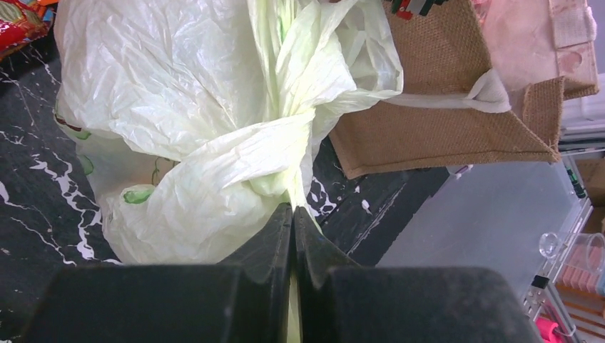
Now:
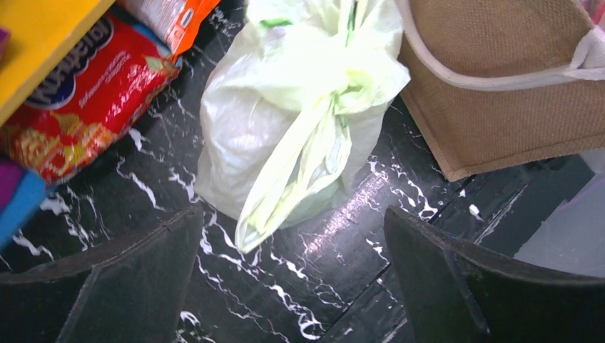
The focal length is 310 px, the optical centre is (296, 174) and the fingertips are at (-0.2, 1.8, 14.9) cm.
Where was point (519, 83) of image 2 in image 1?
[420, 102]
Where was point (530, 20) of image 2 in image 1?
[442, 49]
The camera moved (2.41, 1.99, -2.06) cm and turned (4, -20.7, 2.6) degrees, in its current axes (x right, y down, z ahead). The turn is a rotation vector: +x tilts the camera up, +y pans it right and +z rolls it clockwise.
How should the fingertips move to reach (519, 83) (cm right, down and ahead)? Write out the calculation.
Same point in image 1: (420, 102)
Lens distortion: small
Corrected for the turn = (420, 102) rotated by (-4, 20.7, -2.6) degrees = (572, 100)
Parallax in x = 572 - 519 = 53 px
Pixels from centre = 572 - 296 = 276 px
Depth = (focal length · move right - pixels from centre · move ahead) / parallax = (310 · 2.41 - 276 · (-2.06)) / 53 = (747.1 - (-568.56)) / 53 = 1315.66 / 53 = 24.8 cm
Right of the camera ≈ 18.1 cm
Down from the camera ≈ -7.4 cm
Offset = (right, down, depth) - fingertips = (18.1, -7.4, 24.8) - (-0.2, 1.8, 14.9) = (18.3, -9.2, 9.9) cm
Between the fingers? no
